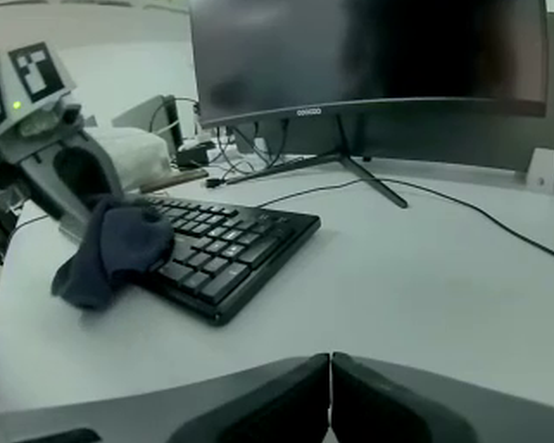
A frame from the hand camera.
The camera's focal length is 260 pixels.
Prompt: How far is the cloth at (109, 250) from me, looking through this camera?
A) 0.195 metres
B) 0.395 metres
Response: A

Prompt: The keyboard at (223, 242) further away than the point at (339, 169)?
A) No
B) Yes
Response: A

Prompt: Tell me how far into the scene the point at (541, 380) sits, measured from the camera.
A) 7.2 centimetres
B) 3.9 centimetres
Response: A

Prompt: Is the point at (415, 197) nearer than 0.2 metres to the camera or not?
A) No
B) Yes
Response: A

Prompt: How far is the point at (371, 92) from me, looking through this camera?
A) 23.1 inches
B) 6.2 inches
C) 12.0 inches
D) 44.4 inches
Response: C

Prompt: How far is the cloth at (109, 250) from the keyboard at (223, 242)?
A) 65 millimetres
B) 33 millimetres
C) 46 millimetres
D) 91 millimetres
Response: D

